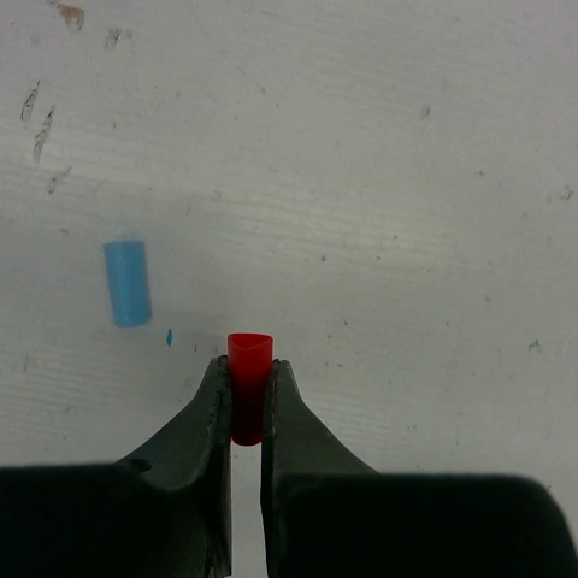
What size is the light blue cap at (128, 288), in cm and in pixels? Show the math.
Actual size ≈ 3.0 cm
Edge pixels: (123, 241), (132, 325)
Apparent size = √((132 - 123)² + (325 - 241)²) = 84 px
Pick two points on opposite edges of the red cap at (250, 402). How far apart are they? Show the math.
Actual size ≈ 3.0 cm
Edge pixels: (250, 334), (250, 444)
Apparent size = 444 - 334 = 110 px
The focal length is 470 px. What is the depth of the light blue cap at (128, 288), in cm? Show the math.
Distance from the camera = focal length · actual size / apparent size = 470 · 3.0 / 84 = 16.8 cm
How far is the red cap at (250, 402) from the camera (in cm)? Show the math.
Distance from the camera = focal length · actual size / apparent size = 470 · 3.0 / 110 = 12.8 cm
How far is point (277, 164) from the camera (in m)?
0.178
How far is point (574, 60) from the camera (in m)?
0.195
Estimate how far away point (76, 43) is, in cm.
16.1
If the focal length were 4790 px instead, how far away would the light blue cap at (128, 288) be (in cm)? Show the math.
Distance from the camera = focal length · actual size / apparent size = 4790 · 3.0 / 84 = 171.1 cm
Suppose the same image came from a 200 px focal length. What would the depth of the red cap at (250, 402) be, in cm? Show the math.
Distance from the camera = focal length · actual size / apparent size = 200 · 3.0 / 110 = 5.5 cm
